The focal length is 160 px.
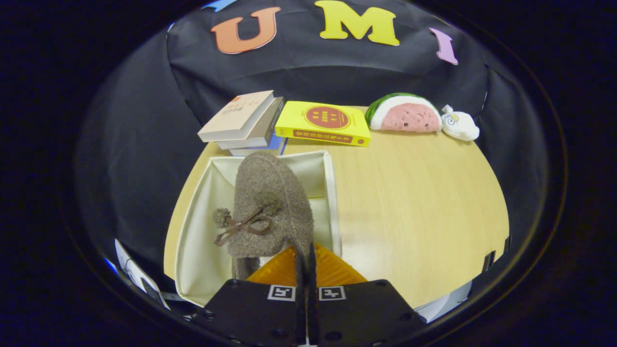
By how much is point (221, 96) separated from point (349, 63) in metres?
0.655

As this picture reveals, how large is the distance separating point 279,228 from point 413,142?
0.519 meters

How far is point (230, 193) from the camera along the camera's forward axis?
0.845 feet

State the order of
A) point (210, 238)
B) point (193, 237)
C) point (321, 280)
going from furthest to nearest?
point (210, 238) → point (193, 237) → point (321, 280)

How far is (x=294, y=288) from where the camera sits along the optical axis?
62mm

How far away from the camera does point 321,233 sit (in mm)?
271

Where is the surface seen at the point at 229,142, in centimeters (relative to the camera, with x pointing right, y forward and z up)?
(-22.1, 39.4, 10.0)

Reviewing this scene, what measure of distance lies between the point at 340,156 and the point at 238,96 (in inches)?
20.10

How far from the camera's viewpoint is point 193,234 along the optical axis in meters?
0.157

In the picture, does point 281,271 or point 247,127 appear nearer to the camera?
point 281,271

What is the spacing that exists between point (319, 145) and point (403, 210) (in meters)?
0.300

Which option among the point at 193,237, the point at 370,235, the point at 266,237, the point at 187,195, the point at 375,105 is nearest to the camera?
the point at 266,237

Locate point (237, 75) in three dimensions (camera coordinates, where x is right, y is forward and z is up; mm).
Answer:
(-347, 557, 545)

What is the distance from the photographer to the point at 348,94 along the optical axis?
0.651m

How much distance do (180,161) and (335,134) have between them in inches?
31.98

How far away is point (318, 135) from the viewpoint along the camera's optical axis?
1.351 ft

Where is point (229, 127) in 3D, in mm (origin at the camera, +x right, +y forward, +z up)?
(-205, 356, 136)

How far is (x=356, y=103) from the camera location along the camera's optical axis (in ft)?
2.255

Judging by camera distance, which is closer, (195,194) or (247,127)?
(195,194)

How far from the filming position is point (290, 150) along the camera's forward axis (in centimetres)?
44.2

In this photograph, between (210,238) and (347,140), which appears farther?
(347,140)

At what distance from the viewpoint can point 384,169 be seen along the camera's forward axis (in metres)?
0.370

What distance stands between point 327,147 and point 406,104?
312 millimetres
